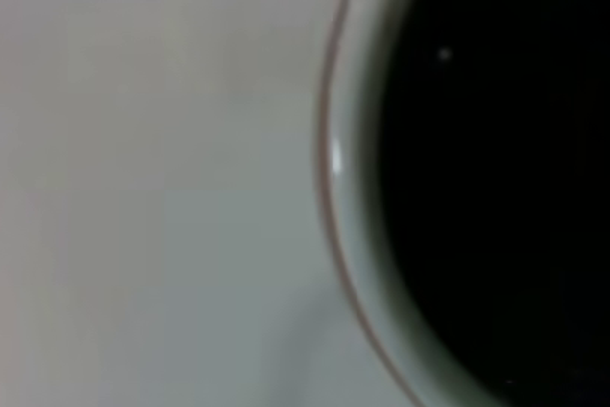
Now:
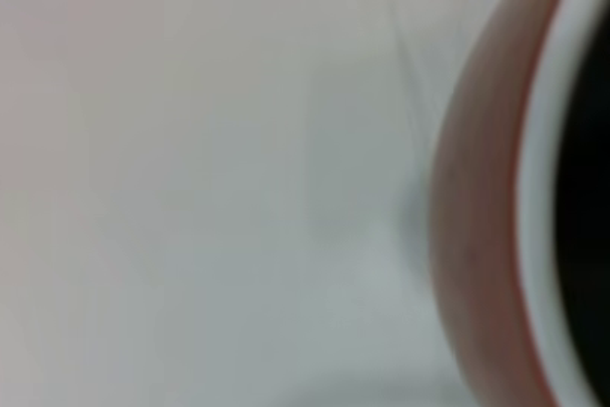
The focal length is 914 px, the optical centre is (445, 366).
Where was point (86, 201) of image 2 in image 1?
out of view
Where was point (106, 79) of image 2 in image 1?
out of view
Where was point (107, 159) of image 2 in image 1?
out of view
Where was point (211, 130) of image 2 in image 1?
out of view
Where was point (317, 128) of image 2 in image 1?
out of view
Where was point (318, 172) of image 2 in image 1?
out of view
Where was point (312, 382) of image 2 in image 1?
out of view
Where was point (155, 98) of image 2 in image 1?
out of view
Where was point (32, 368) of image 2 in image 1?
out of view
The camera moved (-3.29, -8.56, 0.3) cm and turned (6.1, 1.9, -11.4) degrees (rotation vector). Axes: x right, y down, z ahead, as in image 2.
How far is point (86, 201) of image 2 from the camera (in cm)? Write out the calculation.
Same point in image 1: out of view, so can't triangulate
Estimated depth ~ 18.4 cm
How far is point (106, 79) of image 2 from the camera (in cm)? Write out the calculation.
Same point in image 1: out of view, so can't triangulate
Estimated depth ~ 18.2 cm
